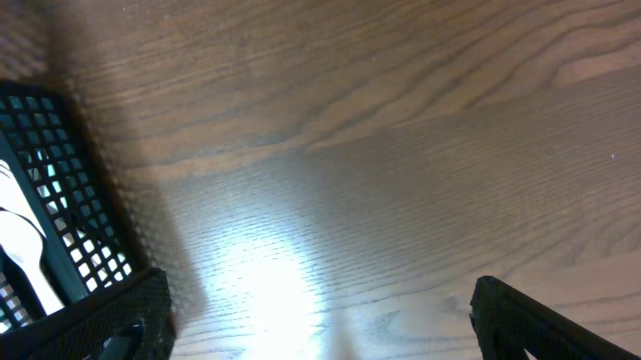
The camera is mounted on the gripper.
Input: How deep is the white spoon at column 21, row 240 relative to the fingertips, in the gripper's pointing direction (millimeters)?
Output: ~164 millimeters
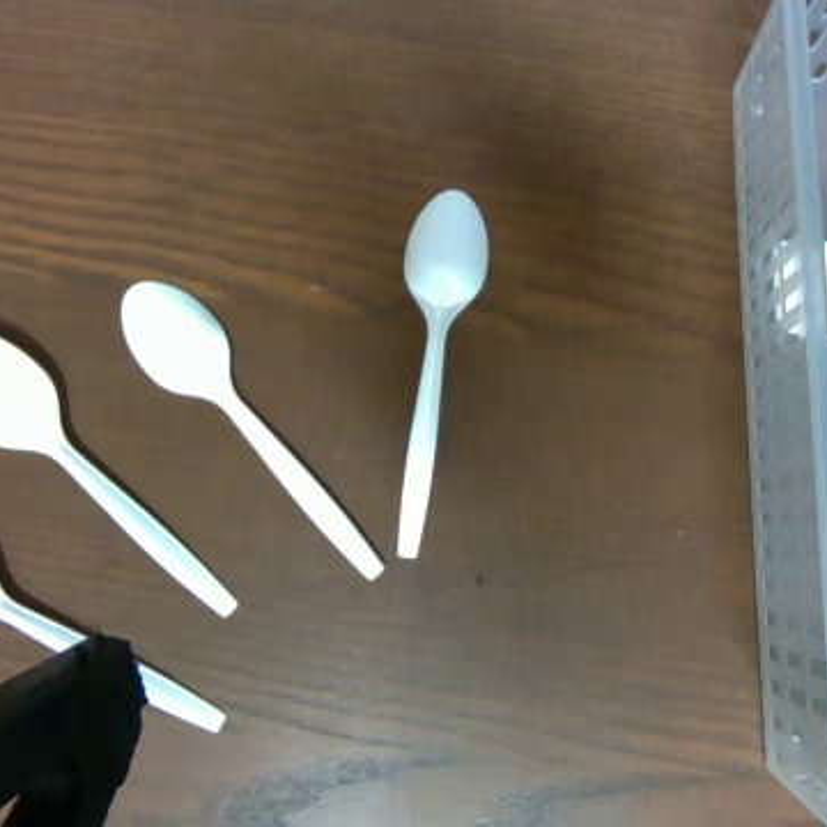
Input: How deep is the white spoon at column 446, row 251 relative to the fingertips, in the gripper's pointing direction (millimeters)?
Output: ~265 millimeters
